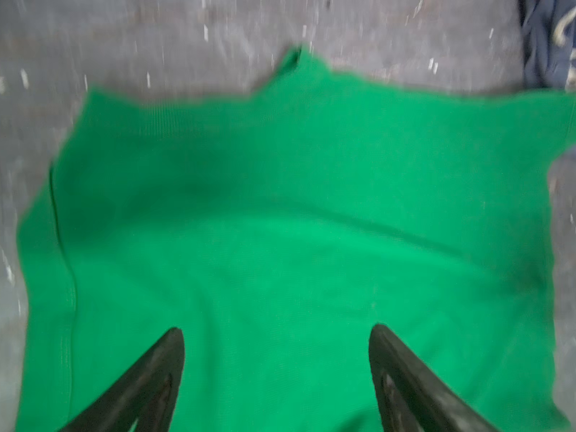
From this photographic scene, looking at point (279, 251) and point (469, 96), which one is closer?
point (279, 251)

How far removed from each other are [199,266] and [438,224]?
239mm

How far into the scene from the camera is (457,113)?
0.910ft

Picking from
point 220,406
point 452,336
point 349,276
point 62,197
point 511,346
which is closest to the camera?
point 62,197

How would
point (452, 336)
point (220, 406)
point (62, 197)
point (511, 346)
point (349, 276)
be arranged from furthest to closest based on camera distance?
point (511, 346), point (452, 336), point (349, 276), point (220, 406), point (62, 197)

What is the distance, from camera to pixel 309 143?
0.699 ft

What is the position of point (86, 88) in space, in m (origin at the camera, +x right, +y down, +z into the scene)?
(-0.140, -0.083, 0.158)

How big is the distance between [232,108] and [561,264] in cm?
44.8

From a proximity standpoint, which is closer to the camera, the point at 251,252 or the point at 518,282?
the point at 251,252

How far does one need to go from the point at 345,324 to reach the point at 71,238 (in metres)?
0.220

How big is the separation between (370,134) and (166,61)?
0.609 ft

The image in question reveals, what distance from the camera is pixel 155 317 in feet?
0.557

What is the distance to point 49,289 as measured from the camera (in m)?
0.150

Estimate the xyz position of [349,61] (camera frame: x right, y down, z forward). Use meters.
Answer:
(0.058, -0.139, 0.231)

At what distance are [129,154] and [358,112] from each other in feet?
0.649

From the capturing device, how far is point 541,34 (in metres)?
0.307

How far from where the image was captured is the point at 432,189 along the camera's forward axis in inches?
10.26

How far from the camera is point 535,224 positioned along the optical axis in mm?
319

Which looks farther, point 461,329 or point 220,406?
point 461,329

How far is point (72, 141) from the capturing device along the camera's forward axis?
155 mm

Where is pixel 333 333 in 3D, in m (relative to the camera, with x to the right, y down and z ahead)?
(0.039, 0.096, 0.217)

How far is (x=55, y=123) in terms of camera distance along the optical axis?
0.152 m

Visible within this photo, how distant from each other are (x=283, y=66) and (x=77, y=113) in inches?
6.25
